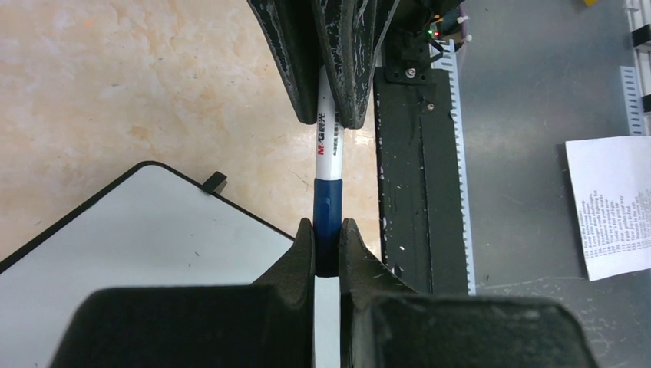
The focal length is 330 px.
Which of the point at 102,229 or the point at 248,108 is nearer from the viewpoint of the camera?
the point at 102,229

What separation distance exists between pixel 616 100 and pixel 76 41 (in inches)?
31.42

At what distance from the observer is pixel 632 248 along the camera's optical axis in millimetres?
519

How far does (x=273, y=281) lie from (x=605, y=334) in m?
0.623

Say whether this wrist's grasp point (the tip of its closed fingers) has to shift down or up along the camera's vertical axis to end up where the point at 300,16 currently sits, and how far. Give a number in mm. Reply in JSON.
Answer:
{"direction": "up", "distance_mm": 67}

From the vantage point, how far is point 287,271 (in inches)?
3.43

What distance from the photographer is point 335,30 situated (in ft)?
0.297

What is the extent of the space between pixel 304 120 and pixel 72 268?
0.653 ft

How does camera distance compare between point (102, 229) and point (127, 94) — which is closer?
point (102, 229)

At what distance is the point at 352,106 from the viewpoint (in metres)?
0.111

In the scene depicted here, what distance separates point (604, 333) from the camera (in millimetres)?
489

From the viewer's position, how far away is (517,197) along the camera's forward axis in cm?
47.9

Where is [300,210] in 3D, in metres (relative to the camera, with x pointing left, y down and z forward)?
(0.036, 0.031, 0.393)

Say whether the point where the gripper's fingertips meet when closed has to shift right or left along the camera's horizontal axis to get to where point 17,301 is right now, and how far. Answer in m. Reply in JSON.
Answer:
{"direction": "left", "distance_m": 0.175}

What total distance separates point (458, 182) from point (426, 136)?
78 millimetres

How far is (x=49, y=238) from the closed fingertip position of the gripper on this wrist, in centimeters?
19.9

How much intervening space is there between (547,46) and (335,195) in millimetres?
592

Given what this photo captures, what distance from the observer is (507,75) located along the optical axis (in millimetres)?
507

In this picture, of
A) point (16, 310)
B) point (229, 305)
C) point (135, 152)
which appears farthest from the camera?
point (135, 152)

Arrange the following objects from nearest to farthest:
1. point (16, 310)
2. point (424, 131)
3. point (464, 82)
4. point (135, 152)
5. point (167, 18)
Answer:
point (16, 310)
point (135, 152)
point (167, 18)
point (424, 131)
point (464, 82)

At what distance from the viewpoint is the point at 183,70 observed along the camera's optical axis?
377mm

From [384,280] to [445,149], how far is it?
410 millimetres

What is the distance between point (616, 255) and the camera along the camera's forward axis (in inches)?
20.01

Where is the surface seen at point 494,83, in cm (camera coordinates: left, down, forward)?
(-24.8, -15.3, 49.8)

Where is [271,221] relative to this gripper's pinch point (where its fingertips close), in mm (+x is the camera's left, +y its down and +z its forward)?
(69, 24, 233)

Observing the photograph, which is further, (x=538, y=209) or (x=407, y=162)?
(x=538, y=209)

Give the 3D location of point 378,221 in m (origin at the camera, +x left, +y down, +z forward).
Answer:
(-0.061, 0.048, 0.422)
